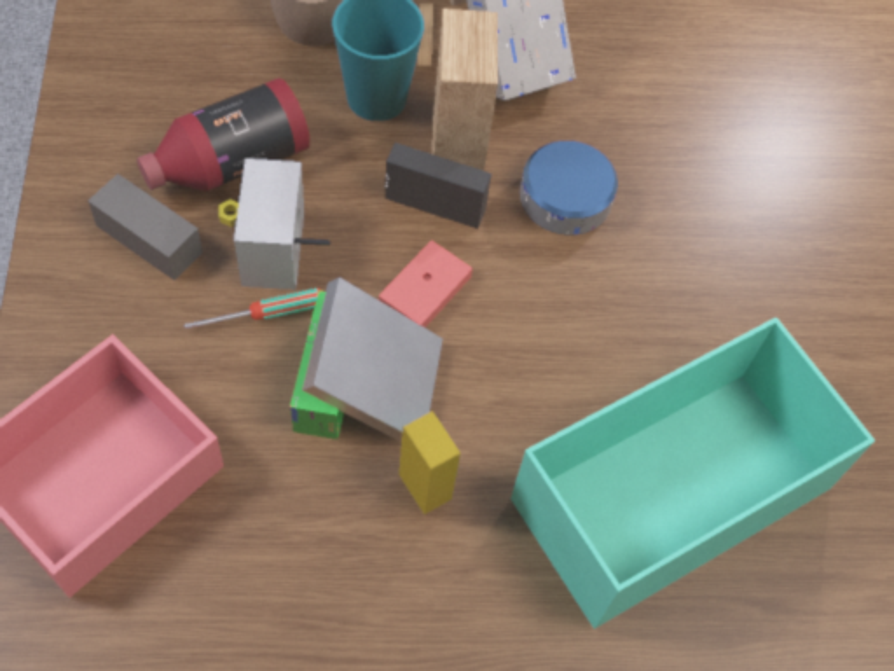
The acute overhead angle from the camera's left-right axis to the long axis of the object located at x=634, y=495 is 31°.
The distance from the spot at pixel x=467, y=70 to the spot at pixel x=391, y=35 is 15.9cm.
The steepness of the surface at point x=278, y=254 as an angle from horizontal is 90°.
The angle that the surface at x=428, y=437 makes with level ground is 0°.
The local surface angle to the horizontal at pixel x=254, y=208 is 0°.
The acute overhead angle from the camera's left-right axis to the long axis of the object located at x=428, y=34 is 89°.
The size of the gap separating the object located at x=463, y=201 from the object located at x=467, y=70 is 0.8cm.
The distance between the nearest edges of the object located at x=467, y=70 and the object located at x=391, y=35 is 1.7cm.
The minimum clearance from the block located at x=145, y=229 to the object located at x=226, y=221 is 3.4cm.
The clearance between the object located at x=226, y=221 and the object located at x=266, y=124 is 1.5cm.
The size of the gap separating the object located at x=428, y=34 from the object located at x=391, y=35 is 2.5cm.
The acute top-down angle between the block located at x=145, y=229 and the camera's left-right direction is 36°.
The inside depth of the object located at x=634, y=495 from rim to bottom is 9.3cm.
